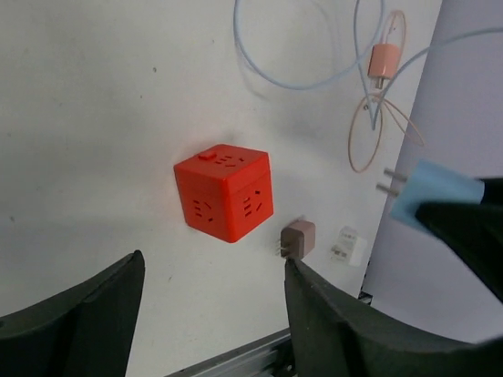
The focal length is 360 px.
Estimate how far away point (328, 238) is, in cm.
56.7
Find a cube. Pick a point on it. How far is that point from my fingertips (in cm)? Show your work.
Where the fingertips would meet: pixel (214, 263), depth ≈ 14.9 cm
Cube: pixel (224, 182), depth ≈ 26.3 cm
Ahead = object depth − fingertip depth = 26.3 − 14.9 = 11.4 cm
Right of the fingertips ≈ 0.3 cm
Down from the fingertips ≈ -4.6 cm
Distance = √(ahead² + right² + down²) = √(11.4² + 0.3² + (-4.6)²) = 12.3 cm
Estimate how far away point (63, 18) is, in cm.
20.9
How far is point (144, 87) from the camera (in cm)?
26.0
